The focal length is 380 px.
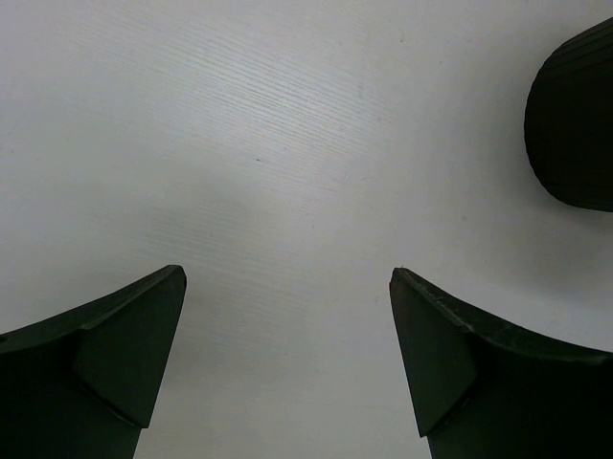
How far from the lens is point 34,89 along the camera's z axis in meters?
0.276

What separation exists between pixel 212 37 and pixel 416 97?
18.7 centimetres

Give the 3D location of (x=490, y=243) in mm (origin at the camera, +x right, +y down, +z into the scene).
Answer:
(198, 11, 386)

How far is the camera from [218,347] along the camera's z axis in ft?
1.086

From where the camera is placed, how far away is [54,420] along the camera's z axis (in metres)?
0.074

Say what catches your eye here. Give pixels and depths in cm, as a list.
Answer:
- bin (575, 124): 33.2 cm

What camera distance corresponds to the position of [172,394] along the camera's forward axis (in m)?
0.327

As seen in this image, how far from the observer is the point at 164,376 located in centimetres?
32.3

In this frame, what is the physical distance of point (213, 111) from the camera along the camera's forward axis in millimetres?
307

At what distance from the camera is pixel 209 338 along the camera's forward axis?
0.328 meters

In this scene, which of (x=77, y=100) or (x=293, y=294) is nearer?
(x=77, y=100)

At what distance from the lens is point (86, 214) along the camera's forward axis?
0.293 metres

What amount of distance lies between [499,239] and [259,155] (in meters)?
0.262

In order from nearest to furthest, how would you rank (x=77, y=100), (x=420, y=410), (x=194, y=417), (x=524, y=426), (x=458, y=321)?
(x=524, y=426) < (x=458, y=321) < (x=420, y=410) < (x=77, y=100) < (x=194, y=417)

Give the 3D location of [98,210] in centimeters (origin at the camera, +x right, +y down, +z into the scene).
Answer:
(-15.9, -1.8, 29.5)

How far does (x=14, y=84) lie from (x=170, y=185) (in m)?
0.129

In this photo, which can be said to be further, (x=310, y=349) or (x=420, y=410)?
(x=310, y=349)

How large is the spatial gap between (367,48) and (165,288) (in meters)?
0.292
